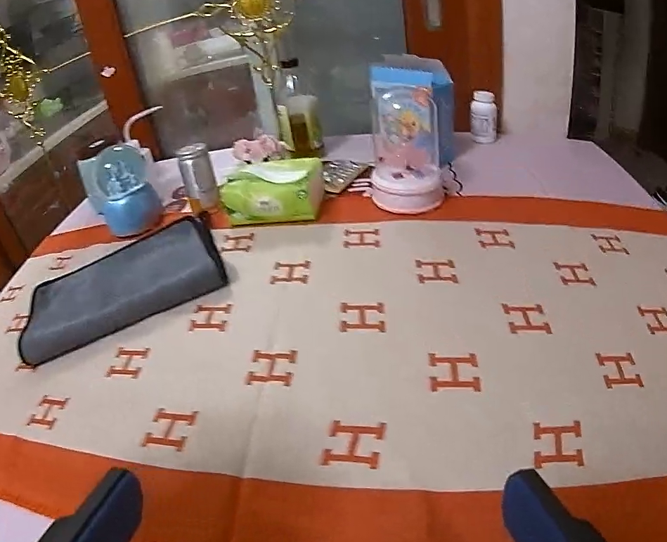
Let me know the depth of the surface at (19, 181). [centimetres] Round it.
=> About 109 centimetres.
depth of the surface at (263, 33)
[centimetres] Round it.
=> About 80 centimetres.
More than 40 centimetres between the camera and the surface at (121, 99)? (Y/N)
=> Y.
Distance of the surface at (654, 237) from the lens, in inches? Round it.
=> About 20 inches.
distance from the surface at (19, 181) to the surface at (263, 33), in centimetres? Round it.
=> About 92 centimetres.
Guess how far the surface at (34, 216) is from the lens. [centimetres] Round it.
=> About 118 centimetres.
